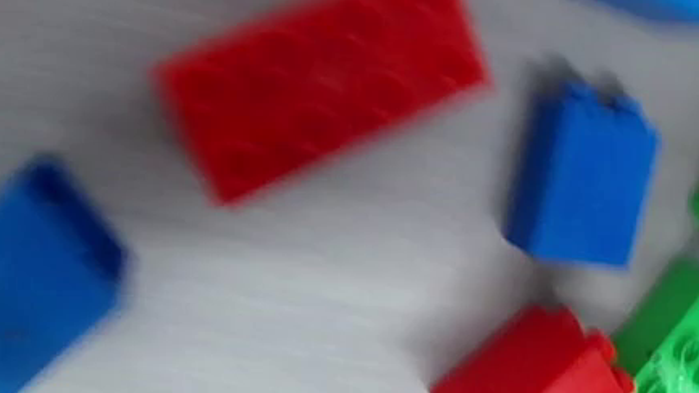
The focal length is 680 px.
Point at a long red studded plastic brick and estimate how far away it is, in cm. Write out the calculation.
Location: (322, 79)
Edges: (292, 4), (355, 143)
Size in the image = sqrt((355 - 292)^2 + (143 - 4)^2) = 153 px
True size ≈ 3.1 cm
Distance from the camera = focal length * true size / size in the image = 680 * 3.1 / 153 = 13.8 cm
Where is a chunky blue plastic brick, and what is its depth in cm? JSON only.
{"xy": [16, 276], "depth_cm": 11.3}
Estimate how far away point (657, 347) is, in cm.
18.3
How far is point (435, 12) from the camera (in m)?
0.14
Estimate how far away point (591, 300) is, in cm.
19.4
